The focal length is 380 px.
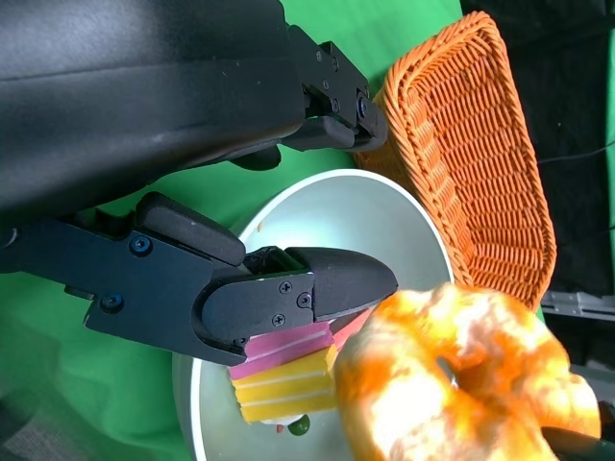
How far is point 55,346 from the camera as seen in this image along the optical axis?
0.194 m

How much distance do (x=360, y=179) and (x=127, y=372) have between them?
0.174 metres

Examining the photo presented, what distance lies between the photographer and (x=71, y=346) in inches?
7.83

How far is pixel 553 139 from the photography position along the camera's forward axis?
76.1 centimetres

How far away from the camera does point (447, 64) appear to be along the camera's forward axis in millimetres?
369

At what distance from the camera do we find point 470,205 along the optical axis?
43.8cm

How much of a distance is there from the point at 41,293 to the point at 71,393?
0.057 m

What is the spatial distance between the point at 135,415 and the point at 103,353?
0.139ft

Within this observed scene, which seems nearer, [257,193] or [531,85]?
[257,193]

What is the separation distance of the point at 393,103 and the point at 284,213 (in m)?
0.103

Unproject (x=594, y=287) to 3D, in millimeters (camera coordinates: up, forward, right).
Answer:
(-132, 871, 656)

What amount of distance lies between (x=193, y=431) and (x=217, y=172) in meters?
0.163

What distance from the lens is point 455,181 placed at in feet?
1.416

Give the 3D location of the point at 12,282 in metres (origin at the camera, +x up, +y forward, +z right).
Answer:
(-0.025, 0.184, -0.149)

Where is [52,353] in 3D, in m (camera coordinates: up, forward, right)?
(-0.064, 0.194, -0.137)

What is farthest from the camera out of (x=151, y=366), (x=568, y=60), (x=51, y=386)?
(x=568, y=60)

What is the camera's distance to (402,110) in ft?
0.836

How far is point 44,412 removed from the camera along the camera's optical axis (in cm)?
19.3

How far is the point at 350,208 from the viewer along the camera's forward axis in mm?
254

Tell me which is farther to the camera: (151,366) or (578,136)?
(578,136)

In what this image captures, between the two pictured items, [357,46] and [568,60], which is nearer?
[357,46]

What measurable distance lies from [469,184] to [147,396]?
0.376 meters

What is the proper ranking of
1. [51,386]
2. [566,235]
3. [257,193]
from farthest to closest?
1. [566,235]
2. [257,193]
3. [51,386]
